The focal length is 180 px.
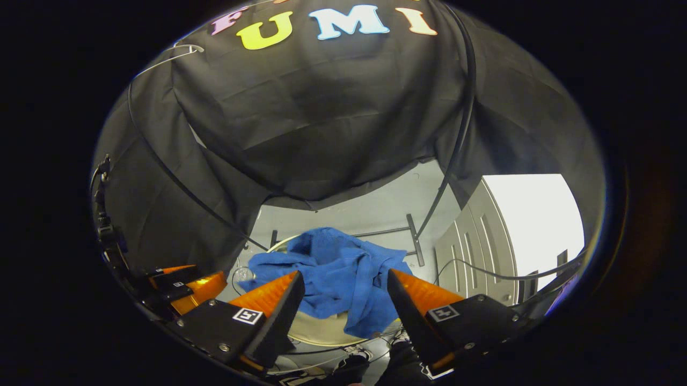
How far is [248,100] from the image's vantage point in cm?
60.2

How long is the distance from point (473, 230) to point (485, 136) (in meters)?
0.714

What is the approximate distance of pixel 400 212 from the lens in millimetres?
1038

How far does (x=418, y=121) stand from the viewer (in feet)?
2.738

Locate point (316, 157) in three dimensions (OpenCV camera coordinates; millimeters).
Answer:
(-162, -254, 937)

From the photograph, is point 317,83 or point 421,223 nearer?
point 317,83

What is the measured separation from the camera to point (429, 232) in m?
0.899

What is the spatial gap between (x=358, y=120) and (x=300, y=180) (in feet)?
1.794

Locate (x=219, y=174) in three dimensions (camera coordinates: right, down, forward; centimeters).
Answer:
(-80.8, -16.8, 87.9)

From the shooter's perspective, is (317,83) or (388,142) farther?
(388,142)

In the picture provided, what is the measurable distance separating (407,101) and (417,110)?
0.096 m

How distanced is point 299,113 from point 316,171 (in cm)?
41.8

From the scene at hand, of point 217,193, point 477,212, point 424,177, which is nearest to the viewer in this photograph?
point 477,212

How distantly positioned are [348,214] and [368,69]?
38.70 inches

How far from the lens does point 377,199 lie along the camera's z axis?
1.142m

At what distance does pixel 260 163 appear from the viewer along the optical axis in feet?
2.988

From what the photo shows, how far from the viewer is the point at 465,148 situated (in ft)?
2.890

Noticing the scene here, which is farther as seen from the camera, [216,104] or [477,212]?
[216,104]

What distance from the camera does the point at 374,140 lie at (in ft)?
2.978

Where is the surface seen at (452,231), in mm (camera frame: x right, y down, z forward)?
(432, 157, 585)

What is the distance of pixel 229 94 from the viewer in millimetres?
544

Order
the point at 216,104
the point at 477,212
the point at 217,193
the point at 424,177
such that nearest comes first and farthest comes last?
the point at 477,212
the point at 216,104
the point at 217,193
the point at 424,177

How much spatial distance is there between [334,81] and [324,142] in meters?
0.377
